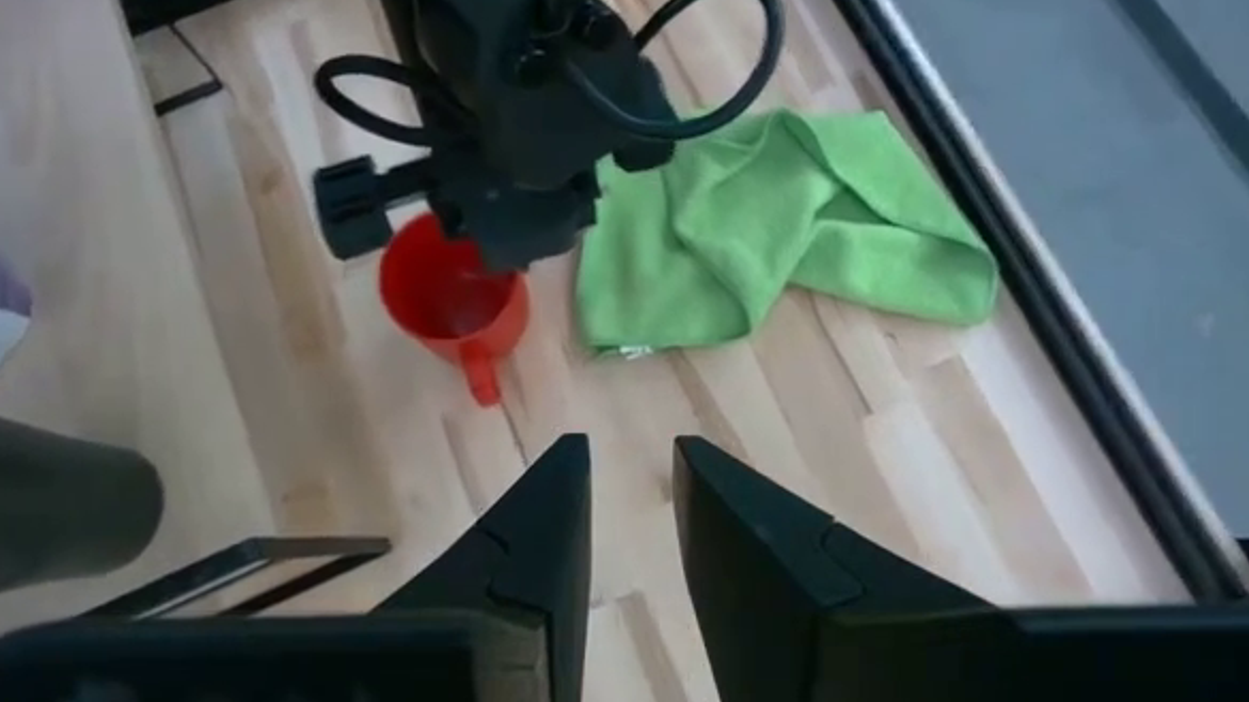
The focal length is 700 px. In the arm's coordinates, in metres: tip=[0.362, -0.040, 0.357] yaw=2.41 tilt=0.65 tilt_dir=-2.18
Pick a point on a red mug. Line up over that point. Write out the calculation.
Red mug: at (453, 304)
Going straight down, the gripper lands at: (646, 530)
Offset right in the image ≈ -0.125 m
Offset up in the image ≈ 0.146 m
Image right, in the arm's axes = (cos(yaw), sin(yaw)) = (cos(2.41), sin(2.41)) = (-0.744, 0.668)
Image up, in the arm's axes = (-sin(yaw), cos(yaw)) = (-0.668, -0.744)
Move = offset right × image right + offset up × image up = -0.125 × (-0.744, 0.668) + 0.146 × (-0.668, -0.744) = (-0.005, -0.192) m
New position = tip + move = (0.362, -0.040) + (-0.005, -0.192) = (0.357, -0.232) m
Distance to move = √((-0.005)² + (-0.192)²) = 0.192 m
Already lined up (within 0.02 m)? 0.192 ≥ 0.02, so no
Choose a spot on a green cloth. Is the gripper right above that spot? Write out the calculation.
Green cloth: at (795, 199)
Going straight down, the gripper lands at: (646, 530)
Offset right in the image ≈ 0.108 m
Offset up in the image ≈ 0.222 m
Image right, in the arm's axes = (cos(yaw), sin(yaw)) = (cos(2.41), sin(2.41)) = (-0.744, 0.668)
Image up, in the arm's axes = (-sin(yaw), cos(yaw)) = (-0.668, -0.744)
Move = offset right × image right + offset up × image up = 0.108 × (-0.744, 0.668) + 0.222 × (-0.668, -0.744) = (-0.229, -0.093) m
New position = tip + move = (0.362, -0.040) + (-0.229, -0.093) = (0.133, -0.133) m
Distance to move = √((-0.229)² + (-0.093)²) = 0.247 m
Lined up (within 0.02 m)? 0.247 ≥ 0.02, so no
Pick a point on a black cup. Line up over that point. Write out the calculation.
Black cup: at (33, 504)
Going straight down, the gripper lands at: (646, 530)
Offset right in the image ≈ -0.224 m
Offset up in the image ≈ 0.001 m
Image right, in the arm's axes = (cos(yaw), sin(yaw)) = (cos(2.41), sin(2.41)) = (-0.744, 0.668)
Image up, in the arm's axes = (-sin(yaw), cos(yaw)) = (-0.668, -0.744)
Move = offset right × image right + offset up × image up = -0.224 × (-0.744, 0.668) + 0.001 × (-0.668, -0.744) = (0.166, -0.150) m
New position = tip + move = (0.362, -0.040) + (0.166, -0.150) = (0.528, -0.190) m
Distance to move = √(0.166² + (-0.150)²) = 0.224 m
Already lined up (within 0.02 m)? 0.224 ≥ 0.02, so no
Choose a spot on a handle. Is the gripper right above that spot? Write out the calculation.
Handle: at (479, 368)
Going straight down, the gripper lands at: (646, 530)
Offset right in the image ≈ -0.108 m
Offset up in the image ≈ 0.102 m
Image right, in the arm's axes = (cos(yaw), sin(yaw)) = (cos(2.41), sin(2.41)) = (-0.744, 0.668)
Image up, in the arm's axes = (-sin(yaw), cos(yaw)) = (-0.668, -0.744)
Move = offset right × image right + offset up × image up = -0.108 × (-0.744, 0.668) + 0.102 × (-0.668, -0.744) = (0.012, -0.148) m
New position = tip + move = (0.362, -0.040) + (0.012, -0.148) = (0.374, -0.188) m
Distance to move = √(0.012² + (-0.148)²) = 0.148 m
Lined up (within 0.02 m)? 0.148 ≥ 0.02, so no
